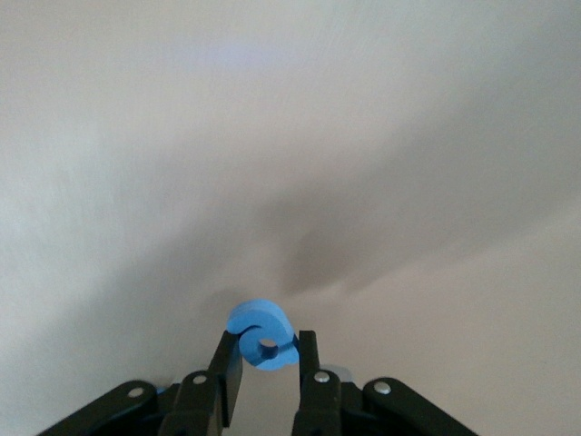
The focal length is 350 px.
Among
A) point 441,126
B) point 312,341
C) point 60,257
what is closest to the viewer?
point 312,341

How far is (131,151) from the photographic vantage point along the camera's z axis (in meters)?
0.17

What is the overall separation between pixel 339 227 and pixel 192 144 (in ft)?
0.28

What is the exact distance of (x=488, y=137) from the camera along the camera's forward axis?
0.558 feet

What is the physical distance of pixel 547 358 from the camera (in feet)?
0.72

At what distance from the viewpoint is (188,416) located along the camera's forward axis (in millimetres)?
91

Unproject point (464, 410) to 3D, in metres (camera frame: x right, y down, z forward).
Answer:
(0.116, 0.129, 0.235)

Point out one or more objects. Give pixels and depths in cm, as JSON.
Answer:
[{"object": "small round blue letter", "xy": [260, 335], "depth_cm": 14.8}]

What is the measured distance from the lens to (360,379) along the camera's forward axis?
22.3cm

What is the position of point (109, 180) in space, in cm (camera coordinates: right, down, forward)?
(-9.1, -1.9, 17.4)

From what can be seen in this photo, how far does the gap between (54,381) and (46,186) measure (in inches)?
5.08

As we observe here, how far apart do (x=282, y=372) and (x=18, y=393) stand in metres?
0.17

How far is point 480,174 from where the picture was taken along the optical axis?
177 mm

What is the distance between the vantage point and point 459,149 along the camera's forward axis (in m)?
0.17

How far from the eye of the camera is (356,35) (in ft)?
0.50

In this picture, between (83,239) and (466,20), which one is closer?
(466,20)

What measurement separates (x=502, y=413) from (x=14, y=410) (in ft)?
1.06

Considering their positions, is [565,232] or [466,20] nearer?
[466,20]
